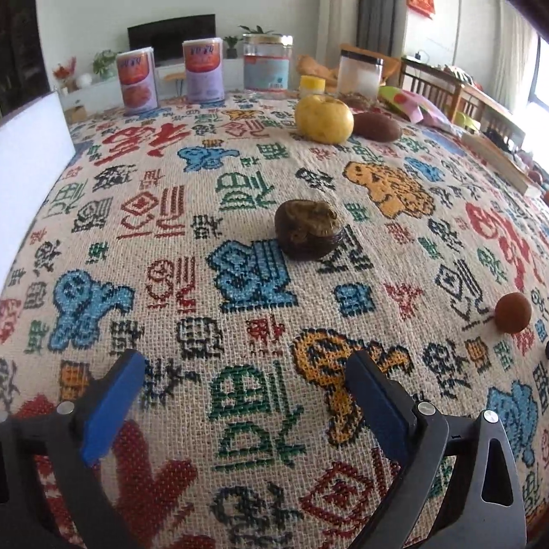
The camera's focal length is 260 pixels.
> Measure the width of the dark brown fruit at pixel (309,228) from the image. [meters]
I'd put it at 0.038 m.
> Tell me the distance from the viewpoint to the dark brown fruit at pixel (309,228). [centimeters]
13.6 cm.
